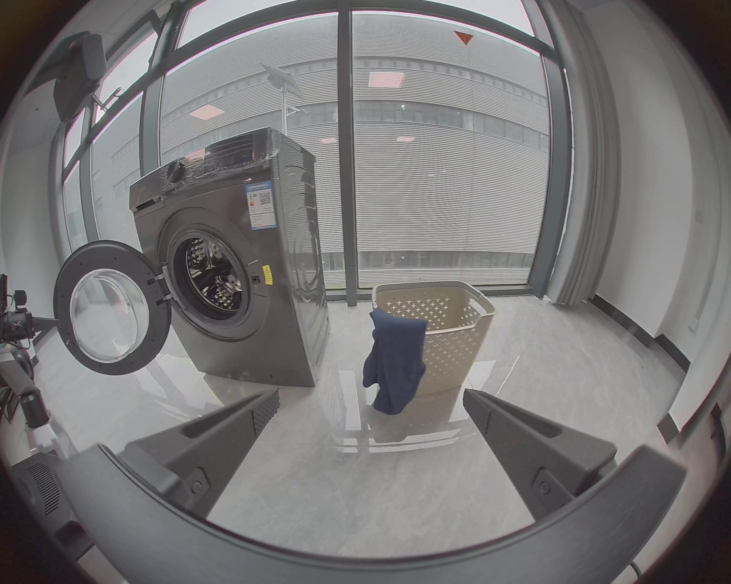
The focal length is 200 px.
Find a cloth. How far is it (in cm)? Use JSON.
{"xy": [394, 365], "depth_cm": 49.4}
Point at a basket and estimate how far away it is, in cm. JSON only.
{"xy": [458, 313], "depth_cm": 76.0}
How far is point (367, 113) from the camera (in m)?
0.87
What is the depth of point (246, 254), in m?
0.47
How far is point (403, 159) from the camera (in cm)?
100.2
